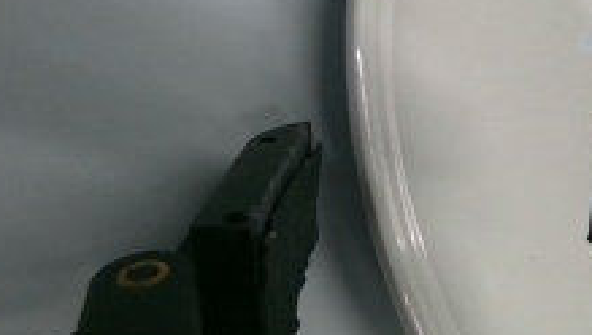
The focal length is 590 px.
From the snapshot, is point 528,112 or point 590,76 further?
point 590,76

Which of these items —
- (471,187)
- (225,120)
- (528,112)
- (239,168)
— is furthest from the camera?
(528,112)

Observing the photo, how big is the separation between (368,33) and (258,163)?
0.041m

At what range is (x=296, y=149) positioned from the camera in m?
0.088

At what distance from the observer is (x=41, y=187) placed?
0.318 feet

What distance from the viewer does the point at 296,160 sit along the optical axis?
0.087 meters

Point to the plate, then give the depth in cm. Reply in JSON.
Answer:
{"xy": [509, 63], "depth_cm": 18.1}

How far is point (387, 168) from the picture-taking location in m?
0.119

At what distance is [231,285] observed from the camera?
7.1 centimetres

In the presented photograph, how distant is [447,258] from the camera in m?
0.151

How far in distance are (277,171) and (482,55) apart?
0.115m

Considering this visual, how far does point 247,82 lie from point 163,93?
0.71 inches

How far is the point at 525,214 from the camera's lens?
179 mm

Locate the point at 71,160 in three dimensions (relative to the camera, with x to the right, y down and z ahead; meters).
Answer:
(-0.034, -0.001, 0.100)

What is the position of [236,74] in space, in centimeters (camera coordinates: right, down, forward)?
(-1.1, -1.9, 12.0)

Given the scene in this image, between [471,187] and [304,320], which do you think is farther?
[471,187]

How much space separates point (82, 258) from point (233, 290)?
0.038m

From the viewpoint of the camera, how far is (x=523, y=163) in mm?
180
